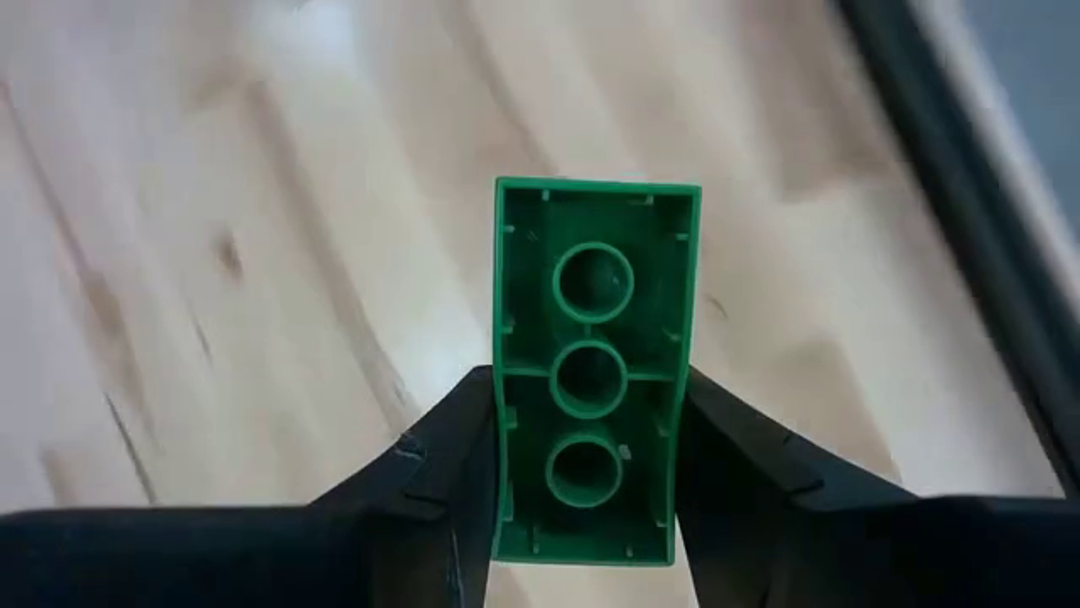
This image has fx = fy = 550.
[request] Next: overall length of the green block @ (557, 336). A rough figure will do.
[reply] 66 mm
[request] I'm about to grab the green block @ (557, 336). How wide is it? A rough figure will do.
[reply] 32 mm
